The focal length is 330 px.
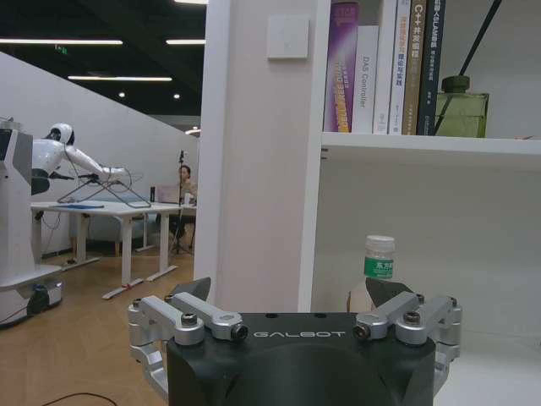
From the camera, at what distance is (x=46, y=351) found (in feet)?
6.29

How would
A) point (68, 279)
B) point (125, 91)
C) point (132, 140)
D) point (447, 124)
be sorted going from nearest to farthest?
point (447, 124)
point (68, 279)
point (132, 140)
point (125, 91)

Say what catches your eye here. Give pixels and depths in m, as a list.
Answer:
- green-labelled bottle (378, 259): 0.467 m

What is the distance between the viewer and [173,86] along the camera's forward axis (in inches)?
254.88

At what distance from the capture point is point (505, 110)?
0.64 meters

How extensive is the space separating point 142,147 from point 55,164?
10.591ft

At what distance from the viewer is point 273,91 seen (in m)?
0.71

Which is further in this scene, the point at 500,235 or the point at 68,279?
the point at 68,279

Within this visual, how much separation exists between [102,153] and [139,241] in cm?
135.3

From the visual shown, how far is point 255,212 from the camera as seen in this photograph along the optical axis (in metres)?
0.73

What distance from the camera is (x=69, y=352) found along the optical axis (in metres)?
1.92

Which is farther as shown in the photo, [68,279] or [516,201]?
[68,279]

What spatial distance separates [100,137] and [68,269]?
78.43 inches

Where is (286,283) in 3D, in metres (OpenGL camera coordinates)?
(0.033, -0.167, -0.725)

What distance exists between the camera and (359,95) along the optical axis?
50.0cm

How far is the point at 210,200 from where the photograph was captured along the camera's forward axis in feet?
2.40

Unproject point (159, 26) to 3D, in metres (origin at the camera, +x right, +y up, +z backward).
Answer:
(-1.967, 3.187, -5.840)

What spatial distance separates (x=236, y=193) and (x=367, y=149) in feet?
1.12
